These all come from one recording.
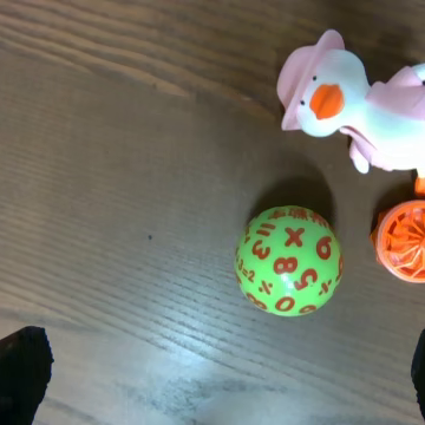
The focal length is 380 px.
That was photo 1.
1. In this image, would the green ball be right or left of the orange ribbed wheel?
Left
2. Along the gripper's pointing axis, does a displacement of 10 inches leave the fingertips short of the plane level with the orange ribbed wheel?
No
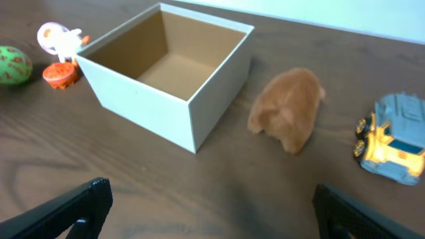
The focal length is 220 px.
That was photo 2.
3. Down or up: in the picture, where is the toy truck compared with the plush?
Down
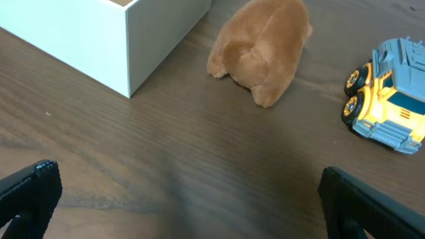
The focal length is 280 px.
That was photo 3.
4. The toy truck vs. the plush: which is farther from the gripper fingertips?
The toy truck
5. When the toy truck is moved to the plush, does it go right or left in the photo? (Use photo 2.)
Left
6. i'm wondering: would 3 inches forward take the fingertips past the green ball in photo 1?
No
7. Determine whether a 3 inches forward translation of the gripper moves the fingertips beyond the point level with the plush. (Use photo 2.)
No
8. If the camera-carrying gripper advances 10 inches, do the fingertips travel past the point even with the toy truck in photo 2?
Yes
